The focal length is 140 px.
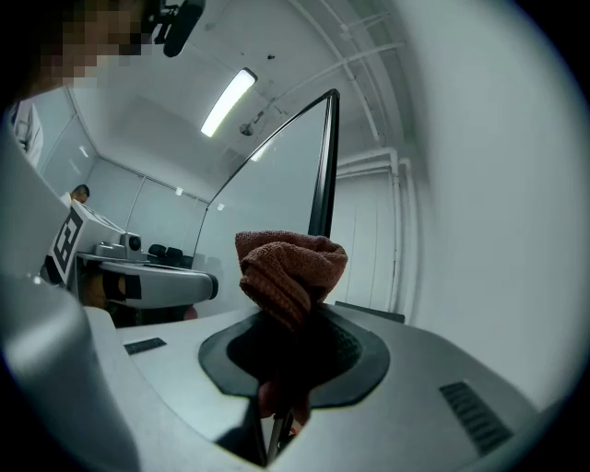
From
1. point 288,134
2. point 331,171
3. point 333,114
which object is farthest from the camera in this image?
point 288,134

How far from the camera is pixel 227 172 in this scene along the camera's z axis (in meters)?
3.296

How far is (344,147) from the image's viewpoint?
2147 millimetres

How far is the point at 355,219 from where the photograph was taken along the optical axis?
1.877 meters

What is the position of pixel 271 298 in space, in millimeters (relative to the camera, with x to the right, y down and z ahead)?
(-14, 37, 79)

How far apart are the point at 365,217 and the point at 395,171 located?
74.5 centimetres

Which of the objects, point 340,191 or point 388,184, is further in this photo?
point 340,191

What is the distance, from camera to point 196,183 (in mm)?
2729

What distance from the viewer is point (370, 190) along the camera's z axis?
1836 millimetres

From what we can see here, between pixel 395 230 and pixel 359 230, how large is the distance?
0.479 metres

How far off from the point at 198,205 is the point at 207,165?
1038 mm

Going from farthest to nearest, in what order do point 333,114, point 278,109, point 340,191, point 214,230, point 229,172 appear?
point 229,172
point 340,191
point 278,109
point 214,230
point 333,114

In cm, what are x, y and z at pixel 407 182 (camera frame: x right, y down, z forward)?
(143.8, -67.8, 144.3)

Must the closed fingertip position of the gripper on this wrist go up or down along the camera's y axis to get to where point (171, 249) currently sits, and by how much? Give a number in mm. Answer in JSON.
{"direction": "down", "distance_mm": 219}

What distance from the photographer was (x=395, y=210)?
1.529 m

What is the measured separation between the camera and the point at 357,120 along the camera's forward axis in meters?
1.743

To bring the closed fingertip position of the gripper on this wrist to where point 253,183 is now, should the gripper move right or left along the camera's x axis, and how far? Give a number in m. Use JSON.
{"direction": "left", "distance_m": 0.096}

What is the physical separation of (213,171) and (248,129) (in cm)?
211.1

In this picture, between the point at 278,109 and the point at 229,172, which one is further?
the point at 229,172

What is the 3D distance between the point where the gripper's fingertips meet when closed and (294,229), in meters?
0.084

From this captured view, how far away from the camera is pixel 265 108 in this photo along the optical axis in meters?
1.290

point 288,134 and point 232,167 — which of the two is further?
point 232,167

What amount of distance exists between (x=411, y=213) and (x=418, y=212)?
0.113 metres

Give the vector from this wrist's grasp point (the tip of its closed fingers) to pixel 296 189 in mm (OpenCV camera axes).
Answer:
(8, -116, 76)

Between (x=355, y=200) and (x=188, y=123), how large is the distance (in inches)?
147.03

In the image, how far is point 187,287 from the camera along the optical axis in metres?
0.091

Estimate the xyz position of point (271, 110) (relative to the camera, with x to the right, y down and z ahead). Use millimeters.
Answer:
(-339, -1758, 1545)
